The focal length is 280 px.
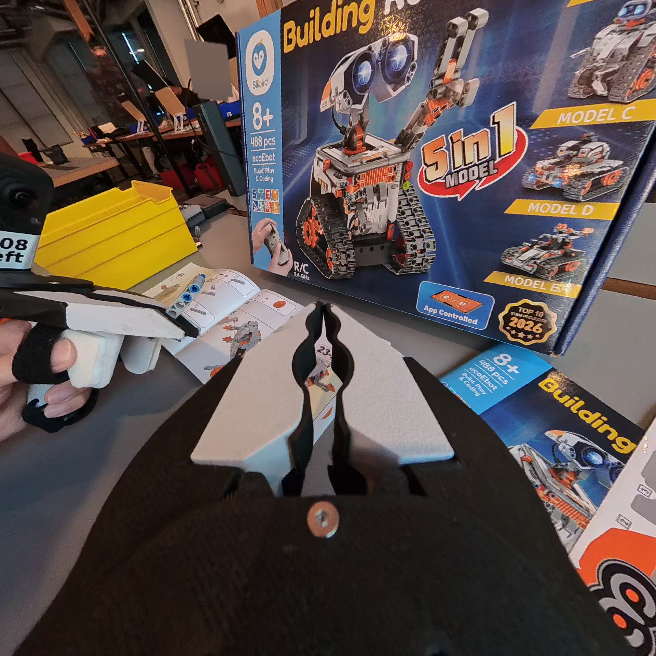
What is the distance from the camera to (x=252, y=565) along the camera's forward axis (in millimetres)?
45

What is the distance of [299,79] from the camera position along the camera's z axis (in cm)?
23.0

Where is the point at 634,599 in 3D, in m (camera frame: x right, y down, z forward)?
(0.126, 0.112, 0.113)

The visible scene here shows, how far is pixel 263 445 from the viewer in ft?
0.22

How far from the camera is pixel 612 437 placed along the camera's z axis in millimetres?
156

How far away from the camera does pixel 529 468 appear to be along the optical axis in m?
0.15

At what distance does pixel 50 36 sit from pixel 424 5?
781.8 centimetres

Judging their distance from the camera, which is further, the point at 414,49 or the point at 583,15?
the point at 414,49

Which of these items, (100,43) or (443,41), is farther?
(100,43)

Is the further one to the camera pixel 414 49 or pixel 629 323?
pixel 629 323

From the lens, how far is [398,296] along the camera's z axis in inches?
9.13

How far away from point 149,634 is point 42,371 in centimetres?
20.1

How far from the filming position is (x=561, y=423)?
0.17m

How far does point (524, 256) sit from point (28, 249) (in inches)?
14.08

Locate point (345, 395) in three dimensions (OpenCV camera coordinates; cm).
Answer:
(0.5, 2.0, 8.1)

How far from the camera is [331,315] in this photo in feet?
0.40

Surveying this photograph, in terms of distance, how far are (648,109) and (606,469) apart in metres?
0.17
